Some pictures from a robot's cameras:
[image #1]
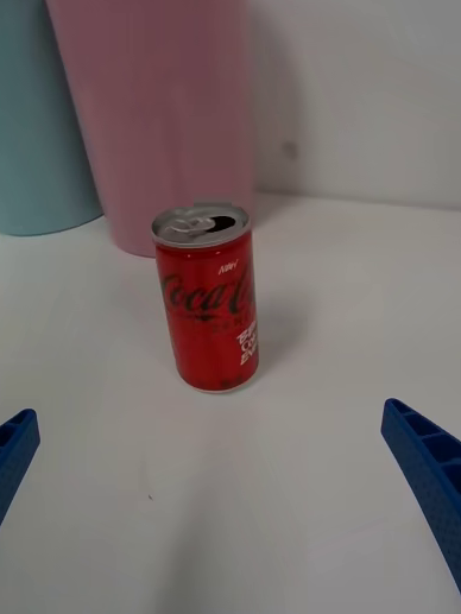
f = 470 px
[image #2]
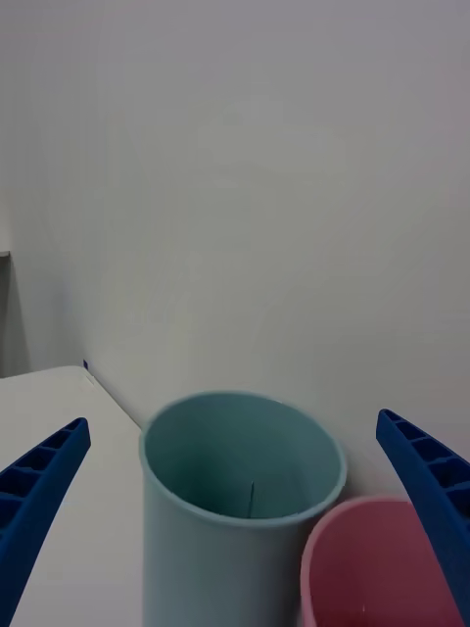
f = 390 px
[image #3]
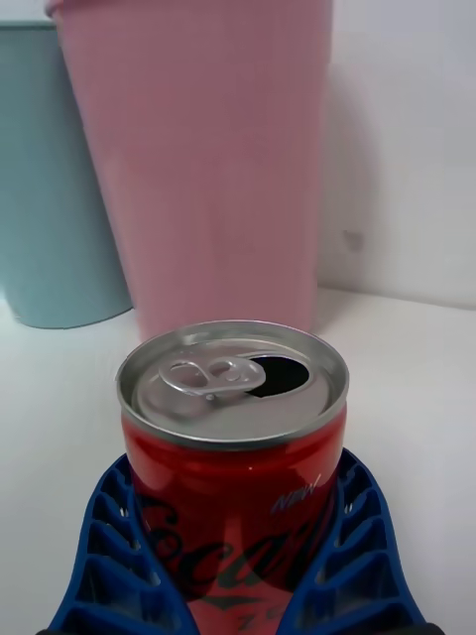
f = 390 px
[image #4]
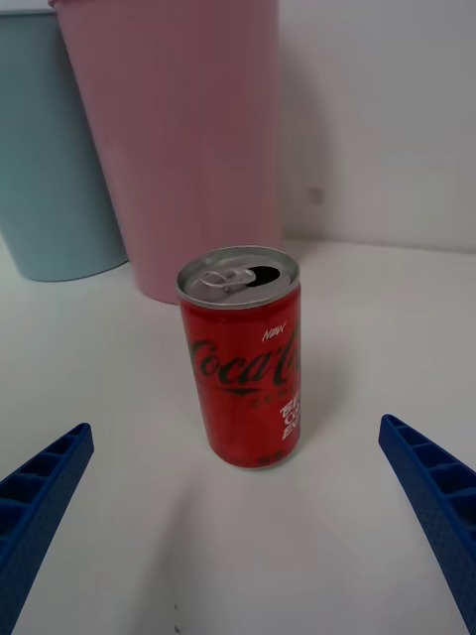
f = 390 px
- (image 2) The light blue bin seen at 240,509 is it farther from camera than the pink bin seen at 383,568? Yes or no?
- yes
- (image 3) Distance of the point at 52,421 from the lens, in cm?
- It's 25.8 cm away.
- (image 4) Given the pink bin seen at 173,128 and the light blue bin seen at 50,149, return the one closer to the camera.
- The nearer one is the pink bin.
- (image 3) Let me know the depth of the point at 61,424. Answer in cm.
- Roughly 25.6 cm.
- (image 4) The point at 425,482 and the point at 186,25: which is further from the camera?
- The more distant is the point at 186,25.
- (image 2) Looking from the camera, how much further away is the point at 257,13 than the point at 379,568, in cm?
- About 9.3 cm.
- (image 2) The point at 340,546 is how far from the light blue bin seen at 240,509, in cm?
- I get 16.7 cm.
